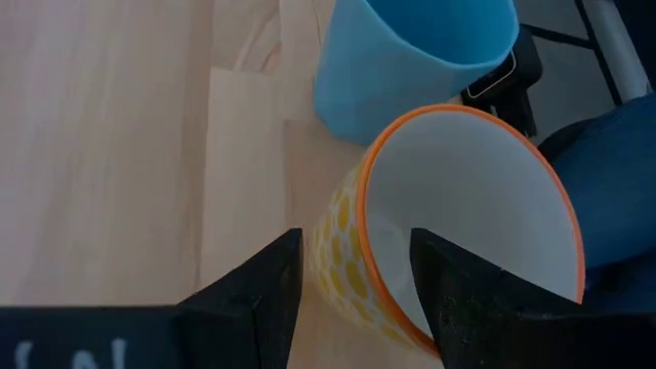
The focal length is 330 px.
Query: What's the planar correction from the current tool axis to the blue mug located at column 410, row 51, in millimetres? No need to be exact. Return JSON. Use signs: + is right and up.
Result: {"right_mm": 25, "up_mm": 62}
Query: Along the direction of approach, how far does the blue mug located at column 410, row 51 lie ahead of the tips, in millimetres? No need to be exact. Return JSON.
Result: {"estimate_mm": 60}
